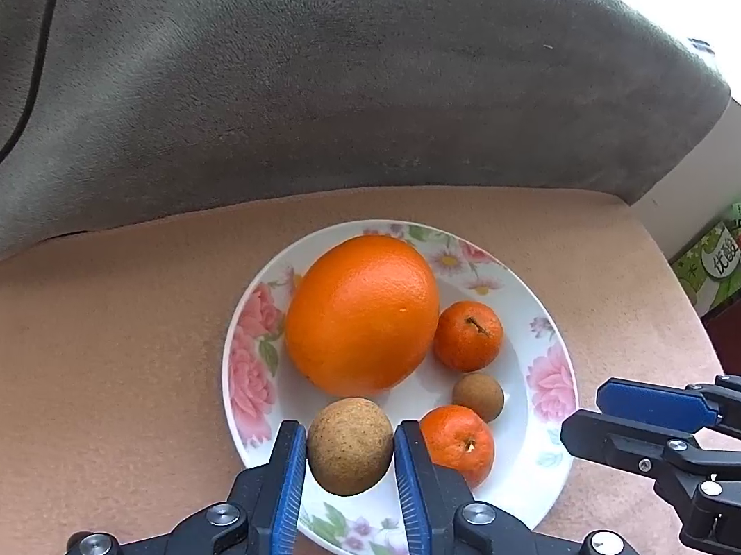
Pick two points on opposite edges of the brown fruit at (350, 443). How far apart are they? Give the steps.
True size ~ 2.9 cm
Endpoints: (350, 398), (350, 494)
Apparent size = 494 - 398 = 96 px
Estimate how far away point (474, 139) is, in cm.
24.5
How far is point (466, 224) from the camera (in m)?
0.283
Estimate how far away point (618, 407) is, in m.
0.166
